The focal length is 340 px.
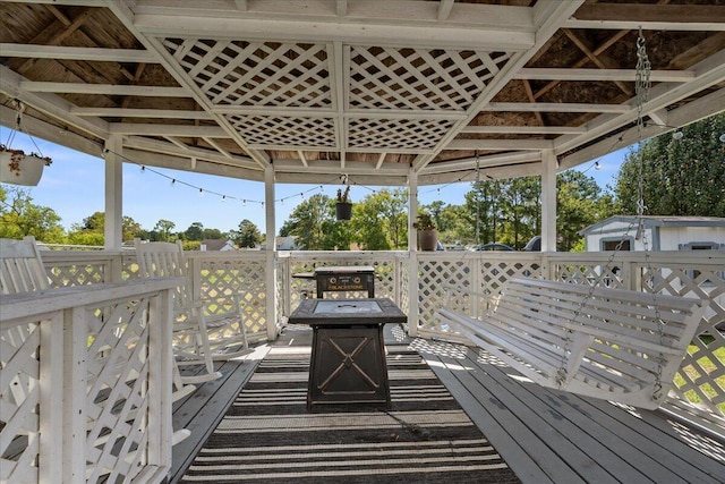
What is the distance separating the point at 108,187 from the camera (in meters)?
3.55

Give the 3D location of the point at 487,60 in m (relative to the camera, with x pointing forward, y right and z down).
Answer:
(2.04, 0.75, -1.08)

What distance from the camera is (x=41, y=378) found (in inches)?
40.0

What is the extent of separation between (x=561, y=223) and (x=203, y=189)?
16663mm

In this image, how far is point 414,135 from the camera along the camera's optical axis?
3.16 meters

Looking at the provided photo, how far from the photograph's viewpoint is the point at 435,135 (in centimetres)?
317

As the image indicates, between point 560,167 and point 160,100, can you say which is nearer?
point 160,100

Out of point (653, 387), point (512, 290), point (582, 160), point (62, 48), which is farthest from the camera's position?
point (582, 160)

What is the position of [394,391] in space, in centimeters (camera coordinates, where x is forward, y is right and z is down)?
(261, 25, 114)

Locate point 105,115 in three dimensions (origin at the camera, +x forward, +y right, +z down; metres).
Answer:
(2.92, -2.19, -1.08)

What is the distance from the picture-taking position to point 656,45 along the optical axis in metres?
2.43

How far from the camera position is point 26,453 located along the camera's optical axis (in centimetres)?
98

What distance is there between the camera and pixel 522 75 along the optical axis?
237 centimetres

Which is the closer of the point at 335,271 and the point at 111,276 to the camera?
the point at 111,276

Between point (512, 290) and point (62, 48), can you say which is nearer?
point (62, 48)

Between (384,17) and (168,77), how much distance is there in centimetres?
204

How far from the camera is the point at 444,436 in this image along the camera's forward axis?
1.99m

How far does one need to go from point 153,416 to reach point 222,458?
0.47m

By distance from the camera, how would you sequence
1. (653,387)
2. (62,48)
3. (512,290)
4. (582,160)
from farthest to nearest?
(582,160), (512,290), (62,48), (653,387)

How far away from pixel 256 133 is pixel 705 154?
44.7 feet

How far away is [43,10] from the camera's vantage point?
212 cm

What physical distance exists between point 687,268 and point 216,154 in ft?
15.1

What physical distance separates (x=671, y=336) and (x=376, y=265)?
150 inches
